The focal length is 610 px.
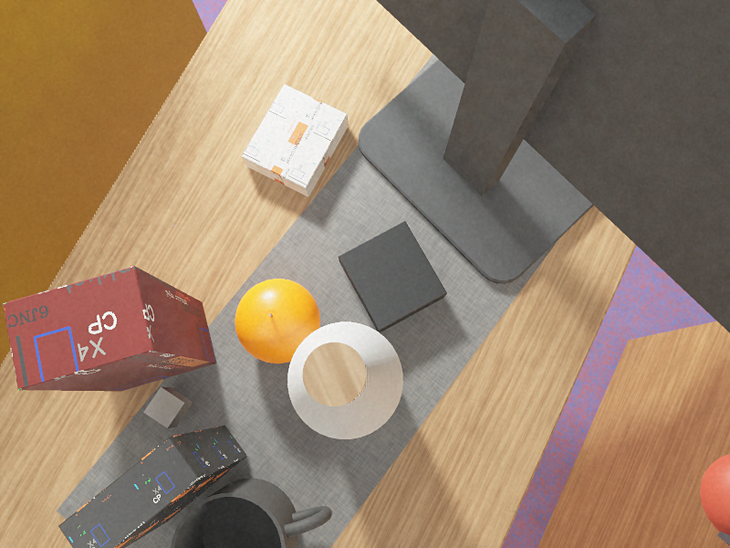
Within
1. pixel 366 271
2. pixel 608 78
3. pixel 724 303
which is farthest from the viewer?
pixel 366 271

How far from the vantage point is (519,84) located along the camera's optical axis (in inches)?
16.04

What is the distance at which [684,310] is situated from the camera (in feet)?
4.944

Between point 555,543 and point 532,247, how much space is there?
0.979 metres

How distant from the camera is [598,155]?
44.6 cm

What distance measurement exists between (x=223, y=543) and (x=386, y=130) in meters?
0.425

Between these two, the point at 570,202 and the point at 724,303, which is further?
the point at 570,202

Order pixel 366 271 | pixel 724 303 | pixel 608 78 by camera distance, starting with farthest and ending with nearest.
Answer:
pixel 366 271 → pixel 724 303 → pixel 608 78

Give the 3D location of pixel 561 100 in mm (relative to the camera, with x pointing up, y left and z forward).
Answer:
(123, -139, 431)

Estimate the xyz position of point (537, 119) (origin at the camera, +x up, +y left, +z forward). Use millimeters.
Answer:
(121, -134, 475)

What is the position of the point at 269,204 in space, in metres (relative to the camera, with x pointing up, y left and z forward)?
(0.071, 0.097, 0.619)

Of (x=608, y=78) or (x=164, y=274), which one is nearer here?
(x=608, y=78)

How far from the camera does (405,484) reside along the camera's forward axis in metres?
0.564

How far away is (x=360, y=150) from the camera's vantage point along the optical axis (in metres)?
0.619

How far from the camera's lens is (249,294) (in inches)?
21.27

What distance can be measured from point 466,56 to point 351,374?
0.313m

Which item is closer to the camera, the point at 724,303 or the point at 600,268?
the point at 724,303

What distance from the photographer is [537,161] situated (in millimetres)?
612

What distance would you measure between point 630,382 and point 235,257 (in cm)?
106.6

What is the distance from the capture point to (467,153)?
55.7cm

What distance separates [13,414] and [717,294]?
624mm

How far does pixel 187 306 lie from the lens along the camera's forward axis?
0.540 metres

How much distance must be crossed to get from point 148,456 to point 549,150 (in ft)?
1.251
